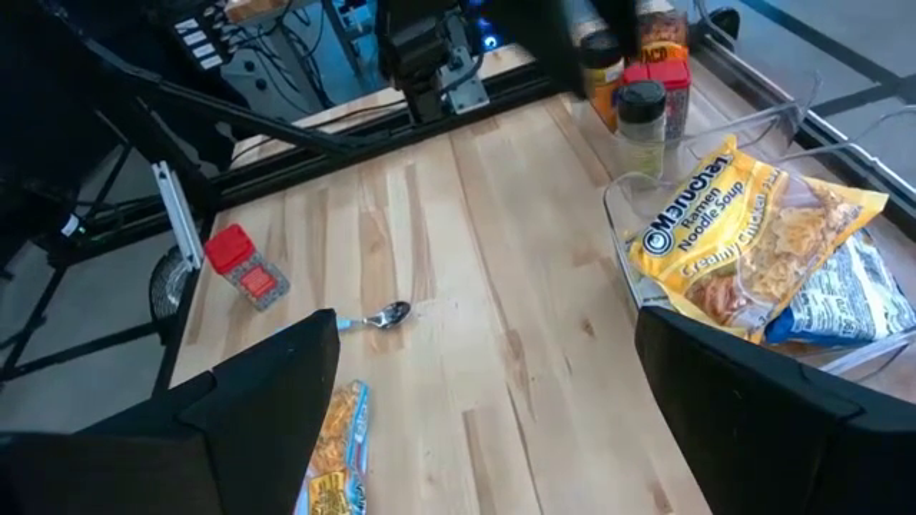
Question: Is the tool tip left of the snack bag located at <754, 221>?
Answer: yes

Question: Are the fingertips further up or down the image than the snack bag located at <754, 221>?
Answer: down

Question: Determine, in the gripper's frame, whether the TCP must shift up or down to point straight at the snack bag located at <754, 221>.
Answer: down

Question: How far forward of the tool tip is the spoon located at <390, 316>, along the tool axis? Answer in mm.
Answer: 330

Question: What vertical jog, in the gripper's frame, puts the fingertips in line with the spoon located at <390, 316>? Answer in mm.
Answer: 172 down

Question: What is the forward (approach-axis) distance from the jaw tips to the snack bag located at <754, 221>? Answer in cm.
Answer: 22.3

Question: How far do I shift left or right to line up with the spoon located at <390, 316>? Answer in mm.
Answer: 78 left

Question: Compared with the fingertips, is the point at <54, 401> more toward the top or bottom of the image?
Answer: bottom

